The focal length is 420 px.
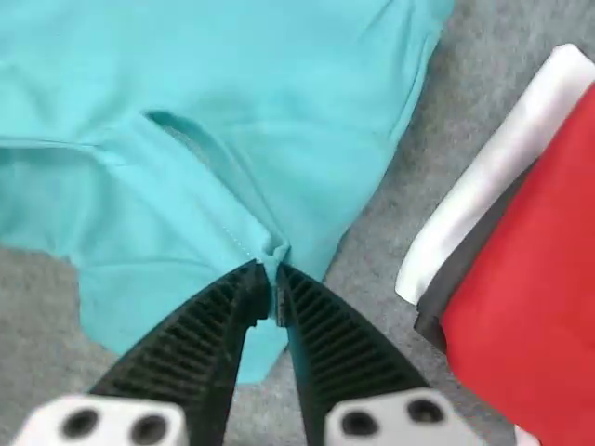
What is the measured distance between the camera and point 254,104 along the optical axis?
8.06 inches

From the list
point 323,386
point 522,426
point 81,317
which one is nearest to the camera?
point 323,386

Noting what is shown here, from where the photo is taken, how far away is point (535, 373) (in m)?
0.192

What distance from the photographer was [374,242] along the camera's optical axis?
0.236 meters

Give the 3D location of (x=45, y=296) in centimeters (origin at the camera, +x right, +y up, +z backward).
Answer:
(-14.3, -4.6, -24.5)

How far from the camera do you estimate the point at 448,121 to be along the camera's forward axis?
0.712 ft

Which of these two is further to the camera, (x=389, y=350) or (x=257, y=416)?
(x=257, y=416)

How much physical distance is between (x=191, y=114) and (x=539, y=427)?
0.733 ft

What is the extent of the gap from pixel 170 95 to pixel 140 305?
113 mm

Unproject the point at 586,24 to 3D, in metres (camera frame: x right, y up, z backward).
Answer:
(0.144, 0.095, -0.205)

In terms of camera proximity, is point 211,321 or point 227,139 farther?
point 227,139

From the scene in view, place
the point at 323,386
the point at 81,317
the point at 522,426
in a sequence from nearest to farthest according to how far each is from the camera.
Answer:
the point at 323,386 → the point at 522,426 → the point at 81,317

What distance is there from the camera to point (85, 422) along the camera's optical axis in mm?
75

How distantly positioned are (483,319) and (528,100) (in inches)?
4.39

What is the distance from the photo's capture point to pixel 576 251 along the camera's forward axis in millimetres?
183

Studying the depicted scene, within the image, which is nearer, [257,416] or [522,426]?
[522,426]

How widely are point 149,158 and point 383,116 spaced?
0.115 meters

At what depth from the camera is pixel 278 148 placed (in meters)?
0.207

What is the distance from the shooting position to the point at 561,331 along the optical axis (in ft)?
0.619

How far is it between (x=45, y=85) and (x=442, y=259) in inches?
8.56

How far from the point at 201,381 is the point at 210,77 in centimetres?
15.6

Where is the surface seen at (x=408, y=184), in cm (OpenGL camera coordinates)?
(6.2, 1.8, -22.7)

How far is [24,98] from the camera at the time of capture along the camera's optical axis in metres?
0.205
